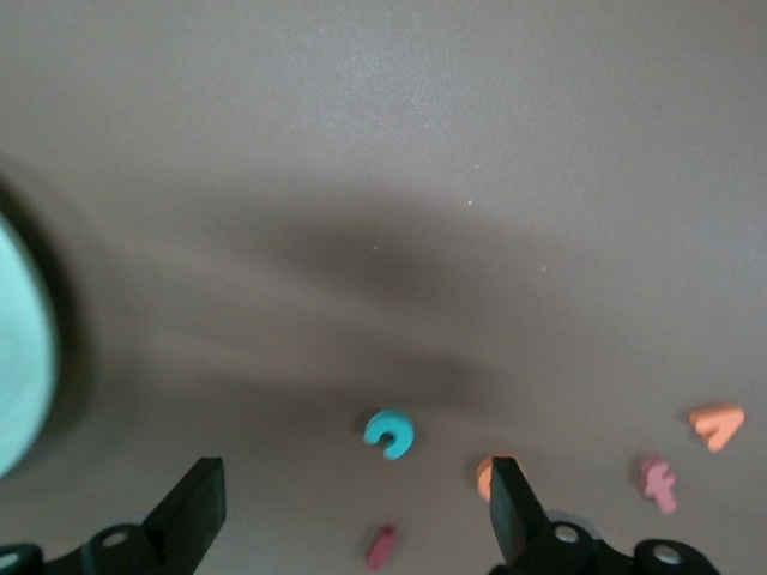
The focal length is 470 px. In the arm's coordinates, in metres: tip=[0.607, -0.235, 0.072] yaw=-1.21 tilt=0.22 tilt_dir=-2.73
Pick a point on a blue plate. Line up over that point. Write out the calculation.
Blue plate: pixel (28, 326)
Going straight down, the gripper lands at: (365, 367)
Offset right in the image ≈ -0.159 m
Offset up in the image ≈ 0.030 m
Image right, in the arm's axes = (cos(yaw), sin(yaw)) = (cos(-1.21), sin(-1.21)) = (0.353, -0.936)
Image up, in the arm's axes = (-sin(yaw), cos(yaw)) = (0.936, 0.353)
Move = offset right * image right + offset up * image up = -0.159 * (0.353, -0.936) + 0.030 * (0.936, 0.353) = (-0.028, 0.159) m
Goal = tip + move = (0.607, -0.235) + (-0.028, 0.159) = (0.579, -0.076) m
Length of the move = sqrt((-0.028)^2 + 0.159^2) = 0.161 m
Already lined up (within 0.02 m)? 0.161 >= 0.02, so no
